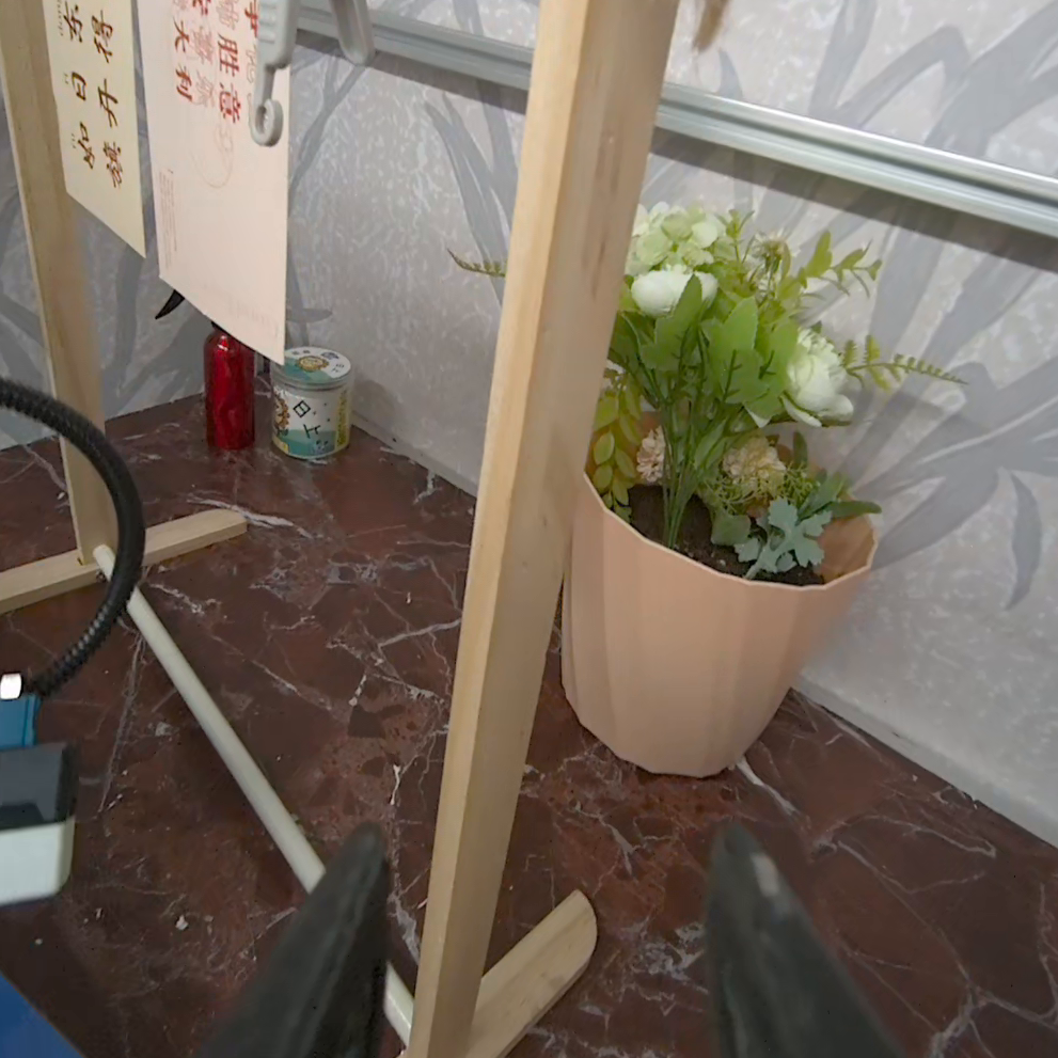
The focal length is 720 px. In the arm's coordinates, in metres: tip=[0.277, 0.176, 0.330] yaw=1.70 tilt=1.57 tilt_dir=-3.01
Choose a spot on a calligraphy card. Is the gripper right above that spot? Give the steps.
Calligraphy card: pixel (103, 51)
Where the gripper would land: below the image
Offset right in the image ~ -0.208 m
Offset up in the image ~ 0.290 m
Image right, in the arm's axes = (cos(yaw), sin(yaw)) = (cos(1.70), sin(1.70)) = (-0.129, 0.992)
Image up, in the arm's axes = (-sin(yaw), cos(yaw)) = (-0.992, -0.129)
Move = offset right * image right + offset up * image up = -0.208 * (-0.129, 0.992) + 0.290 * (-0.992, -0.129) = (-0.261, -0.244) m
New position = tip + move = (0.277, 0.176) + (-0.261, -0.244) = (0.016, -0.068) m
Distance to move = sqrt((-0.261)**2 + (-0.244)**2) = 0.357 m
Lined up (within 0.02 m)? 0.357 >= 0.02, so no
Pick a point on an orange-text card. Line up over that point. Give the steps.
Orange-text card: pixel (217, 163)
Where the gripper would land: below the image
Offset right in the image ~ -0.131 m
Offset up in the image ~ 0.219 m
Image right, in the arm's axes = (cos(yaw), sin(yaw)) = (cos(1.70), sin(1.70)) = (-0.129, 0.992)
Image up, in the arm's axes = (-sin(yaw), cos(yaw)) = (-0.992, -0.129)
Move = offset right * image right + offset up * image up = -0.131 * (-0.129, 0.992) + 0.219 * (-0.992, -0.129) = (-0.200, -0.158) m
New position = tip + move = (0.277, 0.176) + (-0.200, -0.158) = (0.077, 0.018) m
Distance to move = sqrt((-0.200)**2 + (-0.158)**2) = 0.255 m
Lined up before moving (within 0.02 m)? 0.255 >= 0.02, so no
